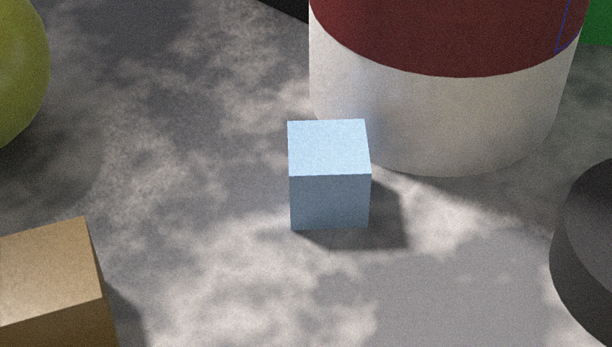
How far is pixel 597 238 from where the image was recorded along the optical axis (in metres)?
0.202

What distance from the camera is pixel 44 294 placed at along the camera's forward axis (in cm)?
18.0

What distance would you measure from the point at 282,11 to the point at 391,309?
0.148 m

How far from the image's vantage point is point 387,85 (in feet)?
0.739

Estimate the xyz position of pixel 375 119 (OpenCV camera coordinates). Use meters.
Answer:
(0.022, -0.017, 0.236)

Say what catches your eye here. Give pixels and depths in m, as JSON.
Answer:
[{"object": "cube", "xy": [328, 174], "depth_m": 0.213}]

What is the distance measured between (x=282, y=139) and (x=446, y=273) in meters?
0.074

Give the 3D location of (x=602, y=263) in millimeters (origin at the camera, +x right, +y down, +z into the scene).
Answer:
(76, 23, 196)

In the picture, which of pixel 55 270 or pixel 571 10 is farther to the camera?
pixel 571 10

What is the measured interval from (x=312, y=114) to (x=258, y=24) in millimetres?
59

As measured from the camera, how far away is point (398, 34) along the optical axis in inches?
8.32

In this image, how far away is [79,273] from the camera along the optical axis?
0.604 feet

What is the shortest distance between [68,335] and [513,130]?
0.142 meters

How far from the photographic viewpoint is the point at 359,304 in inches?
8.28

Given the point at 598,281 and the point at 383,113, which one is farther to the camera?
the point at 383,113

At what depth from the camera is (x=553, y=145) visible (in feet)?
0.836

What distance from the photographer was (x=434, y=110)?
0.740 feet

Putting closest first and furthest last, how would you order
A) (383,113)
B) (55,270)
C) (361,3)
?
(55,270)
(361,3)
(383,113)
